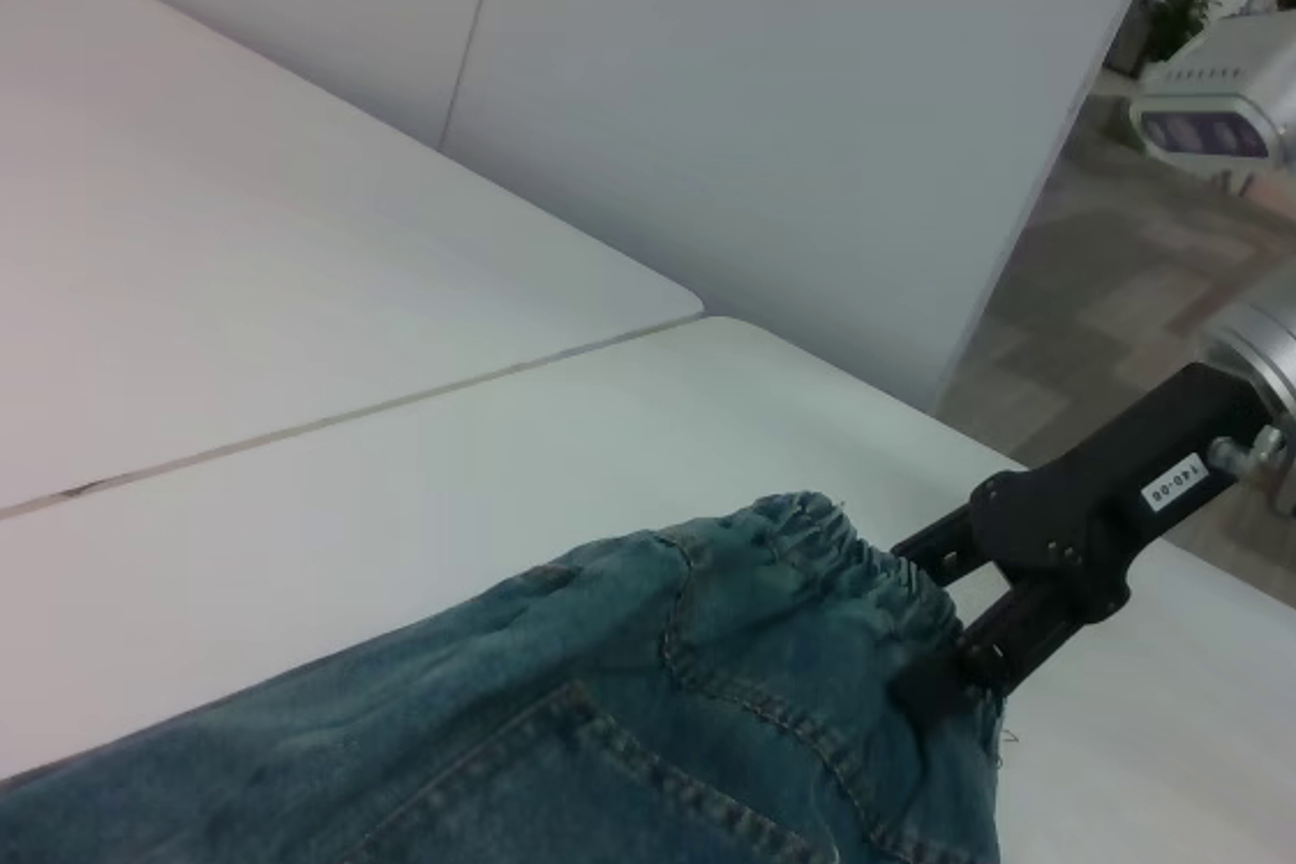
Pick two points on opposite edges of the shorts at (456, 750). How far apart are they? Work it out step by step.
Actual span ≈ 25.2 cm
Edge pixels: (88, 750), (996, 750)
Apparent span = 996 - 88 = 908 px
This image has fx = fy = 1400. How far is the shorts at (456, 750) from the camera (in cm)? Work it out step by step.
Distance = focal length * actual span / apparent span = 1400 * 25.2 / 908 = 38.9 cm
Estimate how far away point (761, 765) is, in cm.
39.7
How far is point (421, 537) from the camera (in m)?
0.495
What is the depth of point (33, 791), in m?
0.324
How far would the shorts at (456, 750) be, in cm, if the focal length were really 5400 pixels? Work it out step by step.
Distance = focal length * actual span / apparent span = 5400 * 25.2 / 908 = 149.9 cm
